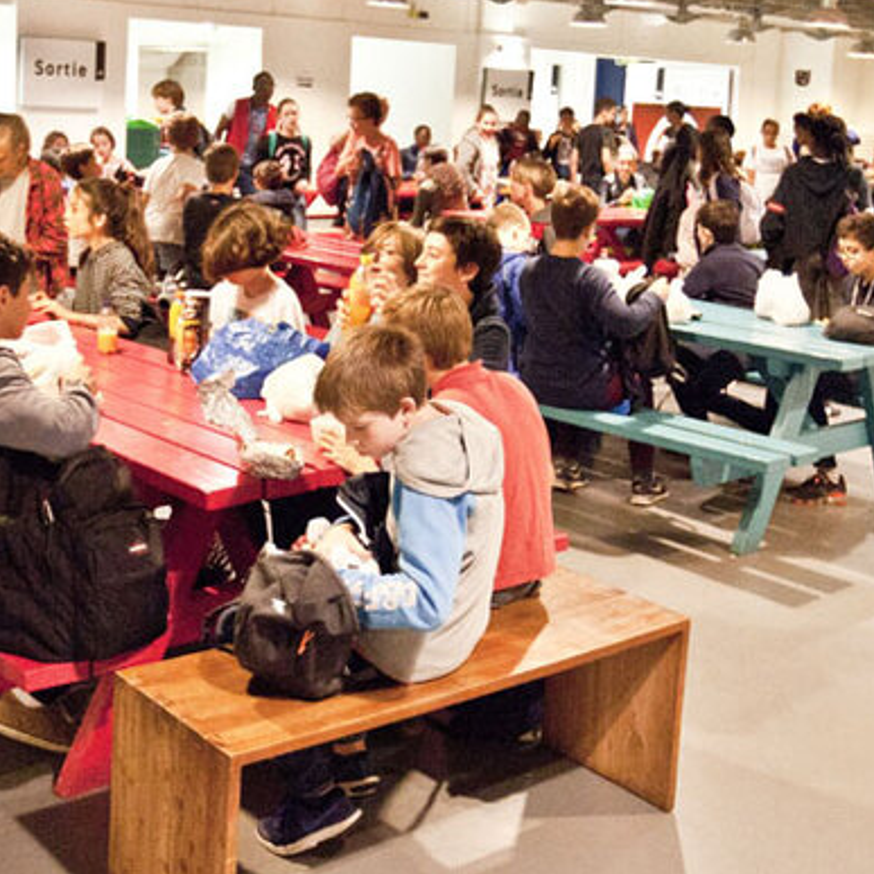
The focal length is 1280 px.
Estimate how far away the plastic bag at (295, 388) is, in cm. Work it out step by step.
Opposite edges: (303, 354), (303, 424)
Physical size: about 19.6 cm
Size in the image = 424 - 354 = 70 px
Depth = focal length * physical size / size in the image = 1280 * 19.6 / 70 = 358.4 cm
